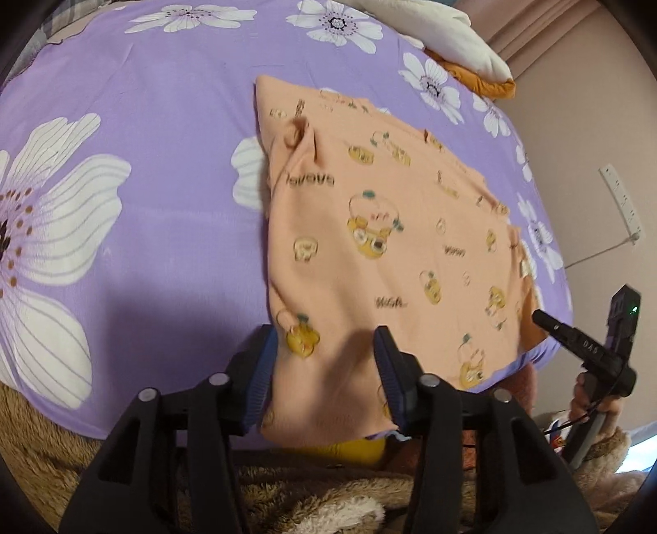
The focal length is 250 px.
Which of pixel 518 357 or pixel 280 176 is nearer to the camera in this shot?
pixel 280 176

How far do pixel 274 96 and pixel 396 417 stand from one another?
23.2cm

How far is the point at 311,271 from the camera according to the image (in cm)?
13.6

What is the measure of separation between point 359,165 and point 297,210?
6.3 cm

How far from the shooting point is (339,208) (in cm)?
14.6

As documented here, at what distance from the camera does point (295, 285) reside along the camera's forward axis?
12.9 centimetres

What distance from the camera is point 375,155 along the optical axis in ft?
0.625

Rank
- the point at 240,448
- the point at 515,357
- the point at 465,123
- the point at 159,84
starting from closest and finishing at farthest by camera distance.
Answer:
the point at 240,448 → the point at 159,84 → the point at 515,357 → the point at 465,123

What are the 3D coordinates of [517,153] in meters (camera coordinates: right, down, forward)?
(0.702, -0.430, 0.675)

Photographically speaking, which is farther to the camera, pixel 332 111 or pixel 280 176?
pixel 332 111

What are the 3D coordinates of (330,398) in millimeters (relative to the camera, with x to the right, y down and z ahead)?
(0, 67, 118)

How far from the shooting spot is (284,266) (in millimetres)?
129

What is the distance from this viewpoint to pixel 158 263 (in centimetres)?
10.4

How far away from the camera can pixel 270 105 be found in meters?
0.168

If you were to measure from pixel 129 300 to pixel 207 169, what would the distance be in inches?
3.61

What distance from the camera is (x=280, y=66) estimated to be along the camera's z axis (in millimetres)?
234

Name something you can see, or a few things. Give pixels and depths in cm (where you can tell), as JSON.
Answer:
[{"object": "wall socket", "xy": [620, 196]}, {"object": "purple flowered bedsheet", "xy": [143, 135], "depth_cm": 12.1}, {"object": "brown fuzzy blanket", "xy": [286, 493]}]

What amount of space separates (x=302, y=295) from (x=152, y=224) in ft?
0.296
